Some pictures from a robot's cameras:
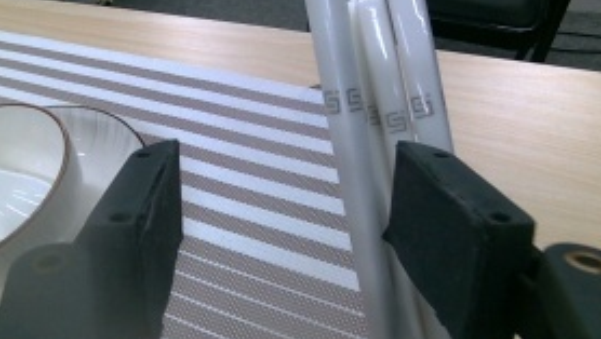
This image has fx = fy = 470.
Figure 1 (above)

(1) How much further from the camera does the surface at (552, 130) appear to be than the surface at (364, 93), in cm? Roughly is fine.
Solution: 23 centimeters
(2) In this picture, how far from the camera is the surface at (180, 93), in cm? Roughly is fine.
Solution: 38 centimeters
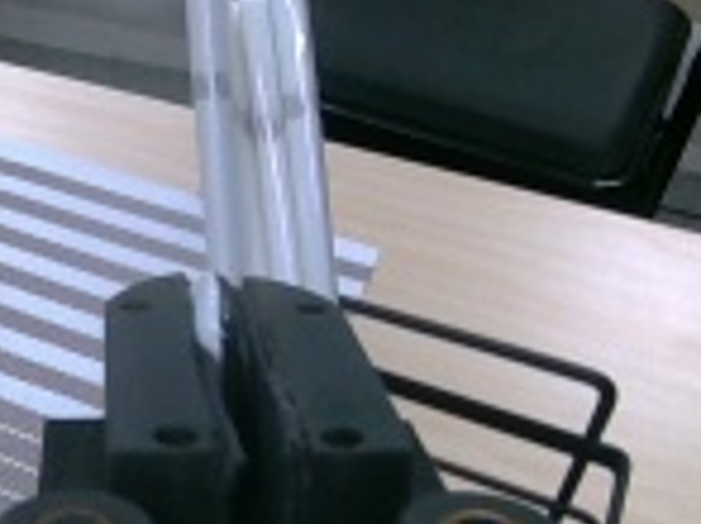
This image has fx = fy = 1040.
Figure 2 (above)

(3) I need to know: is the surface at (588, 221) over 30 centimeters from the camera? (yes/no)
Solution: yes
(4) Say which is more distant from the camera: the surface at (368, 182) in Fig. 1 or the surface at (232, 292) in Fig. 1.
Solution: the surface at (232, 292) in Fig. 1
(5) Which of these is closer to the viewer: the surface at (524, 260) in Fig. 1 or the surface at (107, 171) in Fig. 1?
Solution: the surface at (524, 260) in Fig. 1
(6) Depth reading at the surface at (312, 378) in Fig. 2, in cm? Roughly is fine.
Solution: 9 centimeters
